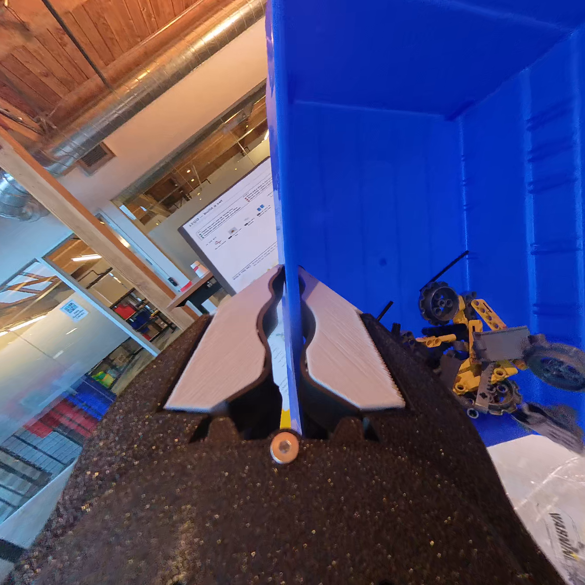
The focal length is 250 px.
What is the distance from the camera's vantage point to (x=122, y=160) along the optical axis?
3164mm

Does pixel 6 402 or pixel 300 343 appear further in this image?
pixel 6 402

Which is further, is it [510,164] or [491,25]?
[510,164]

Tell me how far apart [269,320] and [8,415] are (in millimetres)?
5526

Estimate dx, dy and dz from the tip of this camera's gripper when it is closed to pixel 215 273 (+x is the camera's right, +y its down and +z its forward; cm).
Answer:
(-15.6, -2.4, 34.8)

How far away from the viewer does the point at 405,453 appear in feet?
0.18

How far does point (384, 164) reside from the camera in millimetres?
212

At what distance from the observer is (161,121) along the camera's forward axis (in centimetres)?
317.1

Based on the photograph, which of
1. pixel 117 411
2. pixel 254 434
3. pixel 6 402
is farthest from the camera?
pixel 6 402

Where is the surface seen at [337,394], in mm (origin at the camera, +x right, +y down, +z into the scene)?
(12, 28, 67)

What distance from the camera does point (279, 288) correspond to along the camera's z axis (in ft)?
0.39

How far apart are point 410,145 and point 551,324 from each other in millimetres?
180

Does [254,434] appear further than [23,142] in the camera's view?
No

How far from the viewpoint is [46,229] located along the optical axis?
307.9cm

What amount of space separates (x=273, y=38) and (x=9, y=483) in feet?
20.93

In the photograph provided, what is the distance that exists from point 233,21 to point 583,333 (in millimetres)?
3614

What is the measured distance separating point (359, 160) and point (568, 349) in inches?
7.87

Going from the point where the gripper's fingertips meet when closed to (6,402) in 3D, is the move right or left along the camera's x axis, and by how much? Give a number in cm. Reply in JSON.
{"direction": "left", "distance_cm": 400.7}

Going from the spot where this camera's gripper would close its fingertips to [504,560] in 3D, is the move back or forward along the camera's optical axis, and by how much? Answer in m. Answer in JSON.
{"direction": "back", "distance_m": 0.114}

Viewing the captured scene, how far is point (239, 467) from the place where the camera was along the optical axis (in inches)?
1.93

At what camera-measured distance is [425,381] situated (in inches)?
2.79

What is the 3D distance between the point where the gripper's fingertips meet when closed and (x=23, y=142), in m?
3.50

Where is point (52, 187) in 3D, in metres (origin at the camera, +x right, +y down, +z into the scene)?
(-1.954, -0.856, 2.001)

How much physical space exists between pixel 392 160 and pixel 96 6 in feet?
12.77

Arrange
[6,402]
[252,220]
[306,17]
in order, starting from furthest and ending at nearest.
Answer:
[6,402] → [252,220] → [306,17]

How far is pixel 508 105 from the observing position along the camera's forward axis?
0.632 feet

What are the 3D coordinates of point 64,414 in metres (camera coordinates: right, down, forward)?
(-3.554, 1.899, 3.830)
